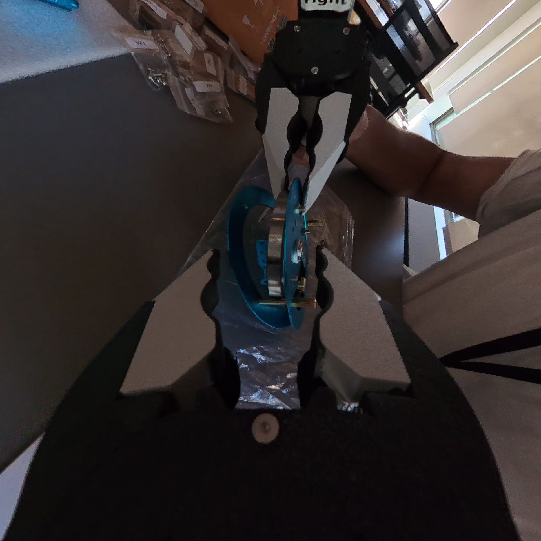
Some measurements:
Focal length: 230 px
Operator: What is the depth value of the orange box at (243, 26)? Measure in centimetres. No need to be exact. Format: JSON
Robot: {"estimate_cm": 30}
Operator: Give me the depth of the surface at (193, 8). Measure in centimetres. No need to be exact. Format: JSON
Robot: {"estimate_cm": 29}
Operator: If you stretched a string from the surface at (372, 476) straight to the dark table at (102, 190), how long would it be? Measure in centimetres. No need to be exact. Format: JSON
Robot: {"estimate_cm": 20}
